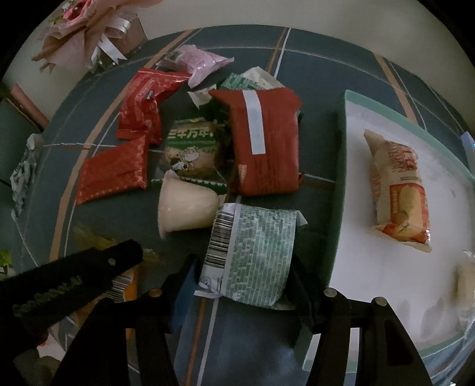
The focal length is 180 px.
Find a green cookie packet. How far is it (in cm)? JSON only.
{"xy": [193, 148], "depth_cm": 13.1}
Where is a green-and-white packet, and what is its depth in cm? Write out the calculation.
Location: (255, 243)
Edges: (209, 240), (290, 263)
Size in pixels = sqrt((290 - 209)^2 + (263 - 240)^2) = 84 px
Physical size ≈ 4.8 cm
Depth = focal length * physical size / size in pixels = 180 * 4.8 / 84 = 10.3 cm
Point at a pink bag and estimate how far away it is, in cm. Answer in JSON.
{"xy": [202, 62], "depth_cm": 15.9}
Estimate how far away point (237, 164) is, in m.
0.11
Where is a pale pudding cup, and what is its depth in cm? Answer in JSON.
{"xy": [187, 208], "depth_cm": 10.8}
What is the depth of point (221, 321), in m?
0.11
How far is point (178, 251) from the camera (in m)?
0.13
